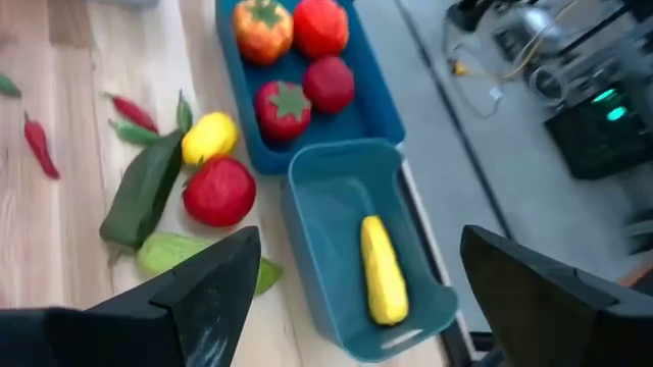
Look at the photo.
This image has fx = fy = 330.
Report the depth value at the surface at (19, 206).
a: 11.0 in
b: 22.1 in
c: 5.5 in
a: 11.0 in
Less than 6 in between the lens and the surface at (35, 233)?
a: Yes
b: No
b: No
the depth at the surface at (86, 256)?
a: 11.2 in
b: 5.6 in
a: 11.2 in
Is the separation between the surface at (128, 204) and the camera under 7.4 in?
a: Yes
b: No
b: No
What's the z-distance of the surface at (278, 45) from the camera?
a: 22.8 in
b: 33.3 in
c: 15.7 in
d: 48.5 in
c: 15.7 in
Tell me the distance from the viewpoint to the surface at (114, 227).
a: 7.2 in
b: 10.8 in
b: 10.8 in
